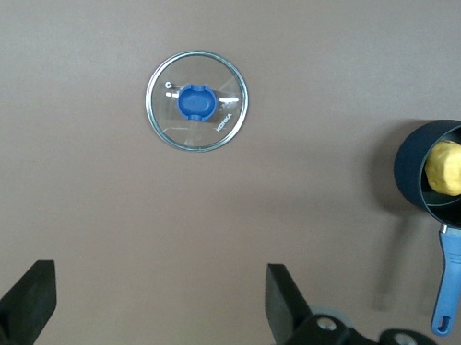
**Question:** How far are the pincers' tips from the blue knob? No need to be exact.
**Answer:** about 16 inches

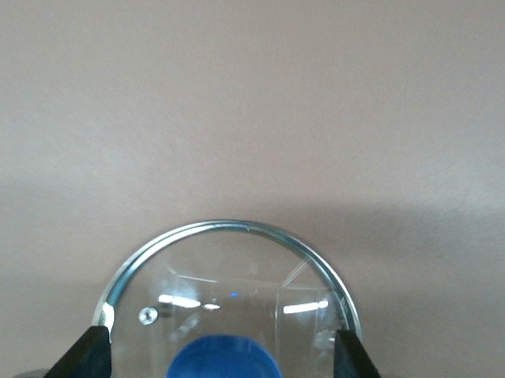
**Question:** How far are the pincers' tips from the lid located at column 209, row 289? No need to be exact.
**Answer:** about 3 inches

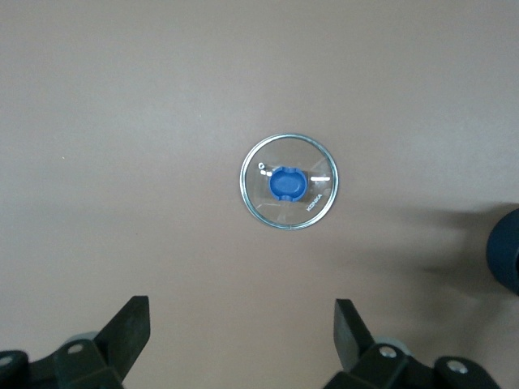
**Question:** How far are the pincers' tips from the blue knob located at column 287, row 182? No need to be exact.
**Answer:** about 14 inches

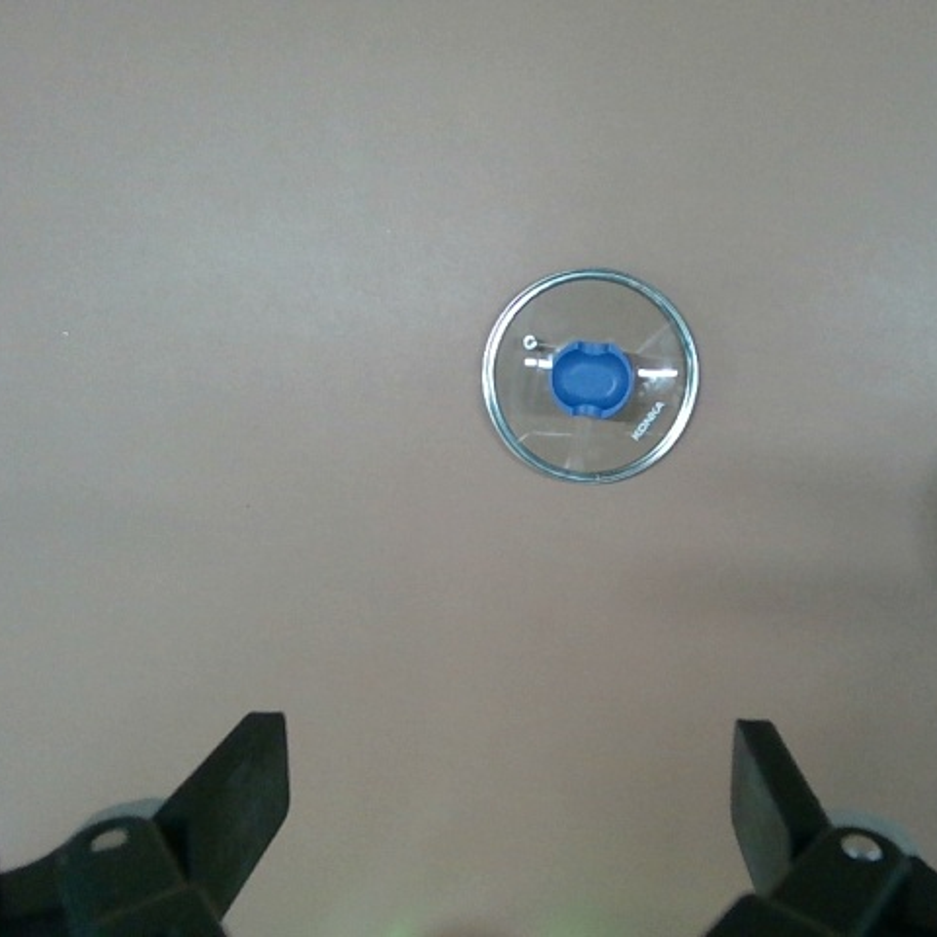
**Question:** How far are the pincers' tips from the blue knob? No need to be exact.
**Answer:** about 17 inches

